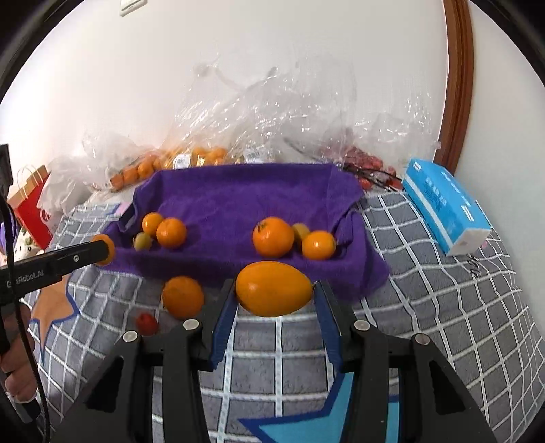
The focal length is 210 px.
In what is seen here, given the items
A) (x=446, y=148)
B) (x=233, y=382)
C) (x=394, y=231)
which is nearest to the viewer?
(x=233, y=382)

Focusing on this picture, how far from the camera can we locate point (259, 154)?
0.348m

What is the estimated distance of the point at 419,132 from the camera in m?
0.314

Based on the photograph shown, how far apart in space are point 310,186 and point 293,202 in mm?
46

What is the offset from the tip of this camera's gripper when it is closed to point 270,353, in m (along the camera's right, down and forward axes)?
(-0.007, 0.067, 0.028)

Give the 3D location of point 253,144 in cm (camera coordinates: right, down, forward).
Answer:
(-4.1, -15.0, 33.8)

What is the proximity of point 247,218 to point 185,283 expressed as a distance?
0.131 metres

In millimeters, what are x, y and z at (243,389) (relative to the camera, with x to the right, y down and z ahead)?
(-27, 127, 133)

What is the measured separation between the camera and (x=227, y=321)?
8.9 cm

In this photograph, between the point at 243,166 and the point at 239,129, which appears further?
the point at 239,129

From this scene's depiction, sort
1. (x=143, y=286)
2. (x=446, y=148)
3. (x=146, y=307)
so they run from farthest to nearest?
(x=446, y=148), (x=143, y=286), (x=146, y=307)

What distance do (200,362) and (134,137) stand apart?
0.607 metres

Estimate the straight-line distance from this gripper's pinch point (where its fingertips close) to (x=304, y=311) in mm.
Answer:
70

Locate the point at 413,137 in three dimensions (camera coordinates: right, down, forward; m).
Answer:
(0.279, -0.194, 0.332)

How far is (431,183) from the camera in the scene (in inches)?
9.14

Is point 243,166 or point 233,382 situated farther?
point 243,166

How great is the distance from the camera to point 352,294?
184 mm

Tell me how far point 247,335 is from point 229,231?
13.7 cm

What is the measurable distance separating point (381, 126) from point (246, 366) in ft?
1.537

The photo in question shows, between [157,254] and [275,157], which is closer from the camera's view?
[157,254]

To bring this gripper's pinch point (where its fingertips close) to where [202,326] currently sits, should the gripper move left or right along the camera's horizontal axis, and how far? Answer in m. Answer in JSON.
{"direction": "left", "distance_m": 0.031}

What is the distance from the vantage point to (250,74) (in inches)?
13.90

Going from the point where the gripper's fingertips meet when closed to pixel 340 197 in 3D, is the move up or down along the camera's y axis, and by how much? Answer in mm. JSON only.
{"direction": "up", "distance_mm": 82}

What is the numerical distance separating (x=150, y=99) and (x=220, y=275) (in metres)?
0.486

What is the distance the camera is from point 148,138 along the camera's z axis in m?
0.443

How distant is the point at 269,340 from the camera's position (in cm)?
16.7

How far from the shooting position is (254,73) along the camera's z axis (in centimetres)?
35.2
